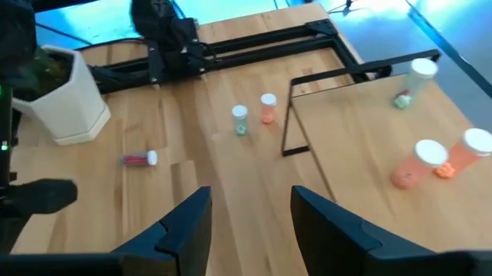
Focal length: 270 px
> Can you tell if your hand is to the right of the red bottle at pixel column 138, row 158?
Yes.
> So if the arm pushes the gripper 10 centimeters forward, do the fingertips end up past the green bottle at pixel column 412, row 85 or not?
No.
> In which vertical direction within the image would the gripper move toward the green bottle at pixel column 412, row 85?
up
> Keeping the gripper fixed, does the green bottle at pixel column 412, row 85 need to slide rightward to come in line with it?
No.
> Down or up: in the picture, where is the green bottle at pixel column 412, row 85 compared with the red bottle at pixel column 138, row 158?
up
